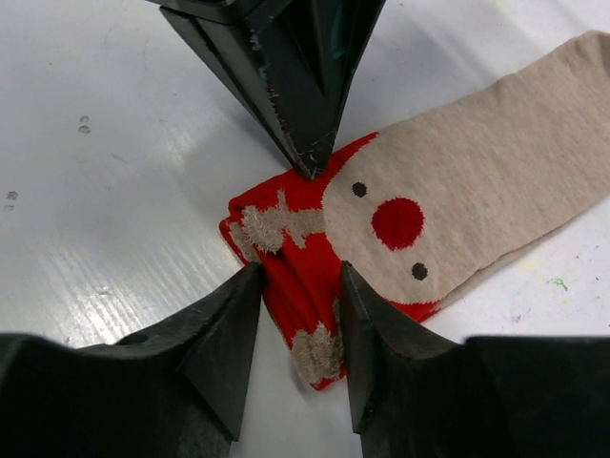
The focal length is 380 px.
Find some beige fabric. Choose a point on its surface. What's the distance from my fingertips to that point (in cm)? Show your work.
Where the fingertips would meet: pixel (299, 273), depth ≈ 14.9 cm
Beige fabric: pixel (500, 164), depth ≈ 18.7 cm
Ahead = object depth - fingertip depth = 18.7 - 14.9 = 3.8 cm
Right of the fingertips ≈ 10.0 cm
Down from the fingertips ≈ -5.0 cm
Total distance = √(ahead² + right² + down²) = √(3.8² + 10.0² + (-5.0)²) = 11.8 cm
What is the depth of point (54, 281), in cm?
13.9
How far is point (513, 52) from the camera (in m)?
0.214
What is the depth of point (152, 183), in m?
0.157
